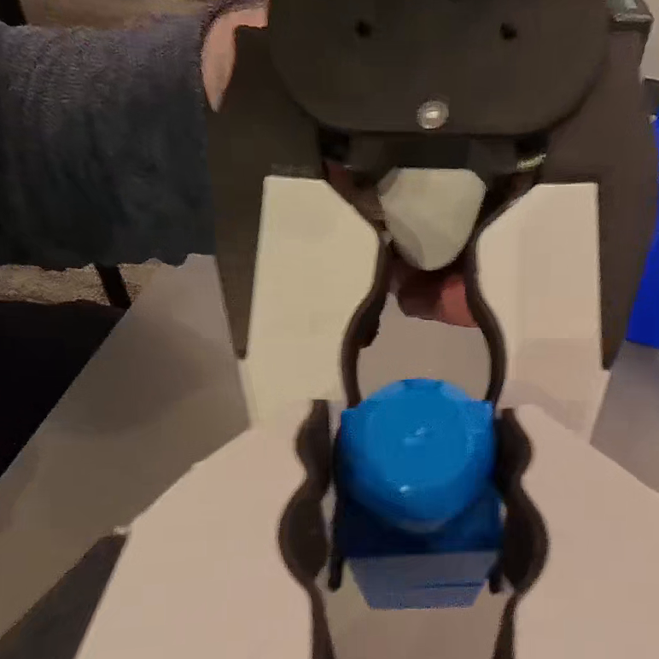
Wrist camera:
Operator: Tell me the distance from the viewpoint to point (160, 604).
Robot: ~7.9 cm
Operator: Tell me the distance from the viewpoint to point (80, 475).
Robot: ~41.2 cm
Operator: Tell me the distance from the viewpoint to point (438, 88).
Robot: ~15.7 cm
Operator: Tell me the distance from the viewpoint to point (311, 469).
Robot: ~10.4 cm
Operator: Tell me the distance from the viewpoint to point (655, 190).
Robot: ~15.0 cm
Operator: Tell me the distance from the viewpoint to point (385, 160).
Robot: ~16.6 cm
